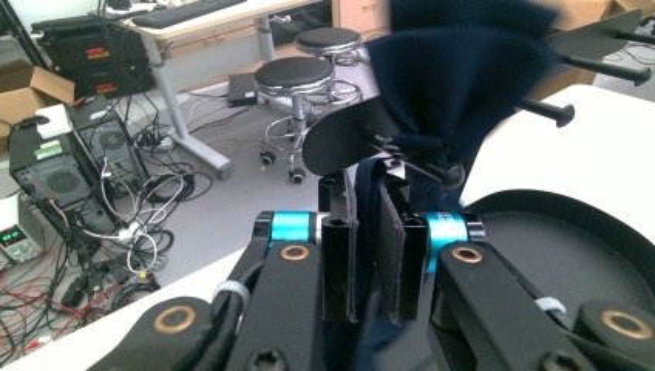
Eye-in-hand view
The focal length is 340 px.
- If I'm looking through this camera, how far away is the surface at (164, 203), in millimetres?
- I'd say 1368 mm.
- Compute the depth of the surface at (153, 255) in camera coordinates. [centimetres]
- Approximately 116.1 cm.
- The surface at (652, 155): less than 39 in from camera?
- Yes.
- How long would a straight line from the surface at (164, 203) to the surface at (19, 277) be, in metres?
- roughly 0.513 m
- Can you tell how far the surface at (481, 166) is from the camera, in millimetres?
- The surface at (481, 166) sits about 404 mm away.
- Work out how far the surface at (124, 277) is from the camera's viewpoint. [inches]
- It's roughly 43.4 in from the lens.
